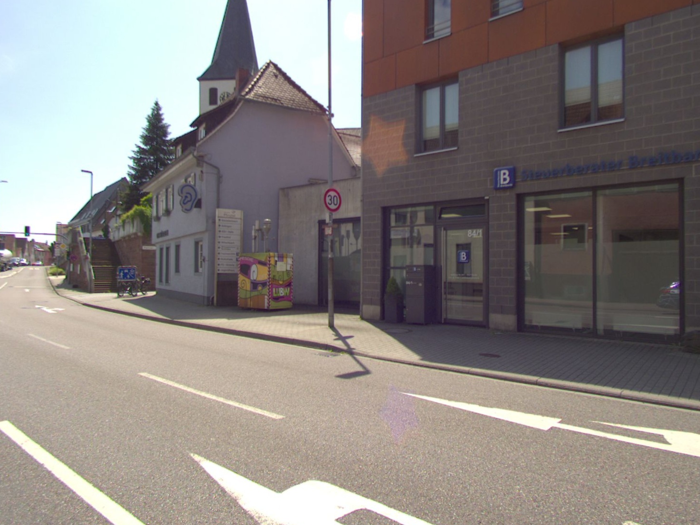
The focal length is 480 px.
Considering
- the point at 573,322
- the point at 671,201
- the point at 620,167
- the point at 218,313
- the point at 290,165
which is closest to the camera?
the point at 620,167

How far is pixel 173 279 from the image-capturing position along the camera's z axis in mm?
22072

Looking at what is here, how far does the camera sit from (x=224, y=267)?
1745cm

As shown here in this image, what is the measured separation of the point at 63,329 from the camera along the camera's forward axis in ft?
38.4

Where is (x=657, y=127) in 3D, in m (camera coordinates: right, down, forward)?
(5.61, -2.40, 8.91)

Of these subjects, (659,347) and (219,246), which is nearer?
(659,347)

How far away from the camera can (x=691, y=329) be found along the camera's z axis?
28.7ft

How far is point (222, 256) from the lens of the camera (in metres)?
17.4

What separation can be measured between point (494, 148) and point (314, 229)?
27.3 feet

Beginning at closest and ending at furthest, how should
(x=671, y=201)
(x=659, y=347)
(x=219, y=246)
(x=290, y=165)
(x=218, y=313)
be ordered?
(x=659, y=347) < (x=671, y=201) < (x=218, y=313) < (x=219, y=246) < (x=290, y=165)

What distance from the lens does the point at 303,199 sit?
59.4ft

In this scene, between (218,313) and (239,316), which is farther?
(218,313)

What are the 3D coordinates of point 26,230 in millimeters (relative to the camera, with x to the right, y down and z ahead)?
(-32748, -3152, 47265)

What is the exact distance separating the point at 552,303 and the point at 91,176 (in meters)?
32.1

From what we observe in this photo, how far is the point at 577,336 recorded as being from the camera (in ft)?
31.2

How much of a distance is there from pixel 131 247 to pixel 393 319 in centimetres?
2948

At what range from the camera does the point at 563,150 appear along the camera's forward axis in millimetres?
9925

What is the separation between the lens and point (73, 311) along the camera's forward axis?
17.7 meters

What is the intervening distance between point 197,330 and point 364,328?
4333mm

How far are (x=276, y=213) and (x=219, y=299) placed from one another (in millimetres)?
4033

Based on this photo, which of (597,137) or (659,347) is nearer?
(659,347)

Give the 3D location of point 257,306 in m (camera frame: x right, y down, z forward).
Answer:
(-3.10, 1.42, 15.83)

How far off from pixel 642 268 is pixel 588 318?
1394 mm
